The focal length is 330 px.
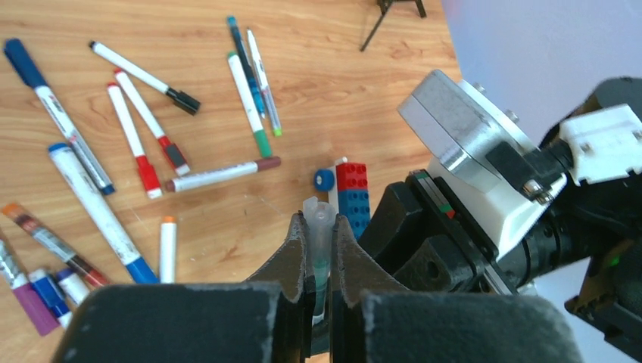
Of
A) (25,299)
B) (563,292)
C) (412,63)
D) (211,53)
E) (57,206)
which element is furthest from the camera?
(563,292)

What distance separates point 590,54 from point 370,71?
0.346 meters

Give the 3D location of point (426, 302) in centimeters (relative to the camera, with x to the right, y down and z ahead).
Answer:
(1.0, 1.2, 3.4)

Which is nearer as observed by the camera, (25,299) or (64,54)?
(25,299)

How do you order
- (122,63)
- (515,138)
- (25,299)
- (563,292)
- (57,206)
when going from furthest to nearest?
(563,292), (122,63), (57,206), (25,299), (515,138)

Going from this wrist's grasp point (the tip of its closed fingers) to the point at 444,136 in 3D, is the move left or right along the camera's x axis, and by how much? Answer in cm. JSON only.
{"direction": "right", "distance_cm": 4.4}

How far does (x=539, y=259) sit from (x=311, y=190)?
10.23 inches

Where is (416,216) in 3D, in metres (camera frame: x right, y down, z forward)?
(0.044, 0.016, 0.162)

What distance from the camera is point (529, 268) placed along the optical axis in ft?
0.584

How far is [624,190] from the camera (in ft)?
0.497

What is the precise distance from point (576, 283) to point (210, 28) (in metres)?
0.721

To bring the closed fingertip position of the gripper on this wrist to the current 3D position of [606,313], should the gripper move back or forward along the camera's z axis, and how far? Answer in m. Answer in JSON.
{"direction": "forward", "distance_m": 0.024}

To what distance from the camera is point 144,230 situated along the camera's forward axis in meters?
0.296

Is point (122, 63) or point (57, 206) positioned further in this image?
point (122, 63)

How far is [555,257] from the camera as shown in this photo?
18.5 cm

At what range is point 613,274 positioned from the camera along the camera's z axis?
0.179 meters

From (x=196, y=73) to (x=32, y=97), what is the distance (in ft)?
0.453

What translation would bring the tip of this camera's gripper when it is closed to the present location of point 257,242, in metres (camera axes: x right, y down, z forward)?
(-0.074, 0.045, 0.202)

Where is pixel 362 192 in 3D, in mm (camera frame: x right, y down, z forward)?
(41, 9, 379)

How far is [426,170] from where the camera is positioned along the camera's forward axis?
0.584ft

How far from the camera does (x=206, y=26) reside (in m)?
0.359

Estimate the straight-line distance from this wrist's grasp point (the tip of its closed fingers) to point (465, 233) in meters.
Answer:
0.067

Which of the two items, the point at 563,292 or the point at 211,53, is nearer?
the point at 211,53

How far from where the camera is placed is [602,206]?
163 millimetres

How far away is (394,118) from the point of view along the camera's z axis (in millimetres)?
499

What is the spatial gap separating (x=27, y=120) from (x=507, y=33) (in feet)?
2.285

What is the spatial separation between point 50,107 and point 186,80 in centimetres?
11.8
